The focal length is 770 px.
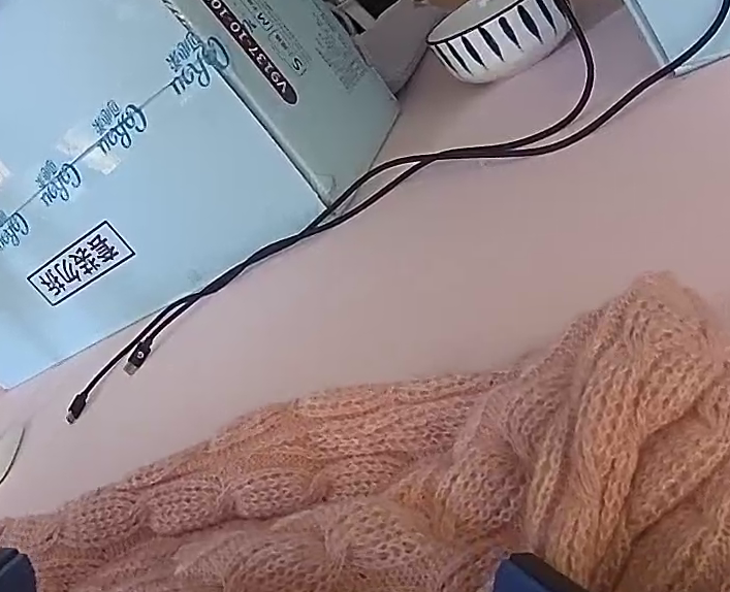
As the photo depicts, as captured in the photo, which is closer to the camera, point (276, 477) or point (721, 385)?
point (721, 385)

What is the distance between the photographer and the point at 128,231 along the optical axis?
0.563m

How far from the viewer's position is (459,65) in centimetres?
52.6

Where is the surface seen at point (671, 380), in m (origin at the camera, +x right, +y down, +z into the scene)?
(0.061, 0.015, 0.145)

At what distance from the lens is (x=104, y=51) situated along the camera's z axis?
467 millimetres

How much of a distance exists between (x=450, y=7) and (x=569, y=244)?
66.4 cm

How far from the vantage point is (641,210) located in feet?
0.976

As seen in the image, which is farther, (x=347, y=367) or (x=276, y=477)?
(x=347, y=367)

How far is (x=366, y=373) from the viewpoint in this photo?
0.328 metres

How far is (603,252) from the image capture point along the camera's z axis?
291mm

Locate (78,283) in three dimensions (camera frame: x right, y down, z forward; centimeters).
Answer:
(-23.5, -1.4, 61.3)

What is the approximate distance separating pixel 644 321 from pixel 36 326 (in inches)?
24.41

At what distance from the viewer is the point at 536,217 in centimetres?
34.6

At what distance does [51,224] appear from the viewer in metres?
0.580

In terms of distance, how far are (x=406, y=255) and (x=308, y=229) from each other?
0.128m

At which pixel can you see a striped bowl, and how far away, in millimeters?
[493, 35], 496 millimeters

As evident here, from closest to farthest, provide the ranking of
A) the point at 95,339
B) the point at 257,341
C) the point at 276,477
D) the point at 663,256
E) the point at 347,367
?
1. the point at 276,477
2. the point at 663,256
3. the point at 347,367
4. the point at 257,341
5. the point at 95,339

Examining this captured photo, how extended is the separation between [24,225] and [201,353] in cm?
23.3
